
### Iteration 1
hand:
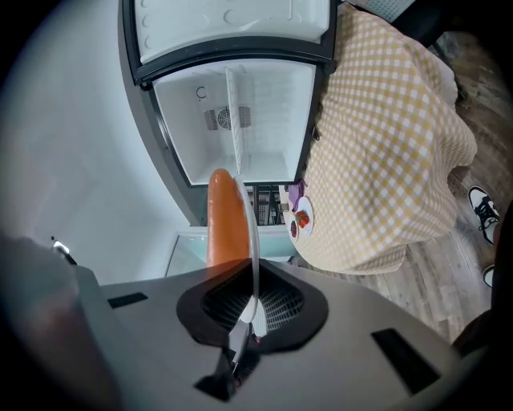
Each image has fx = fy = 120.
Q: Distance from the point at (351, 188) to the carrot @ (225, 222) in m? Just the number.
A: 0.237
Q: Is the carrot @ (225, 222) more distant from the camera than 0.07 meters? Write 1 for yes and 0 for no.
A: 1
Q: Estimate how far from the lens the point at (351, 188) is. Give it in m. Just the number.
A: 0.202

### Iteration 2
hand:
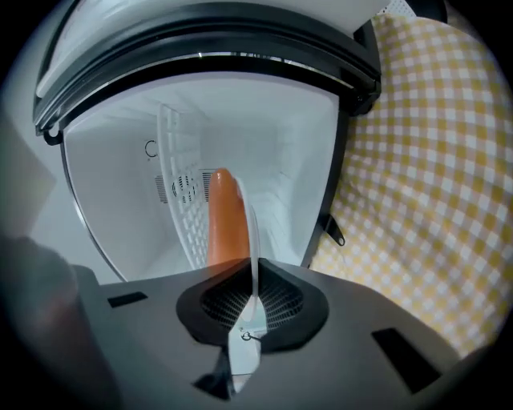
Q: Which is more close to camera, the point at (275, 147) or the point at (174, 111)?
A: point at (174, 111)
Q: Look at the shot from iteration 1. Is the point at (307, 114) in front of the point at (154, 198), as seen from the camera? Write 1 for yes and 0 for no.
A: 1
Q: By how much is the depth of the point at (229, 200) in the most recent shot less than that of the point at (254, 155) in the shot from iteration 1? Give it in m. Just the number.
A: 0.422
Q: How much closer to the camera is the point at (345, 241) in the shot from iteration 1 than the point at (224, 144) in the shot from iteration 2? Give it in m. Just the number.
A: 0.059
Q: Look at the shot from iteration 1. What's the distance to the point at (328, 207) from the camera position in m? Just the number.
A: 0.290
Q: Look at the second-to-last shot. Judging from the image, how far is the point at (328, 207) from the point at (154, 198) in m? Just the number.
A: 2.113
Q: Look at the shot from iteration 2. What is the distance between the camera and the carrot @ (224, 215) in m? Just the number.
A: 0.115
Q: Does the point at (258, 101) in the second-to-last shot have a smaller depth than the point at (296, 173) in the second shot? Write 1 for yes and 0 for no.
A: 0
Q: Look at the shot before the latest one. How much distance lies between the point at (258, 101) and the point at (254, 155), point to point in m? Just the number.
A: 0.228
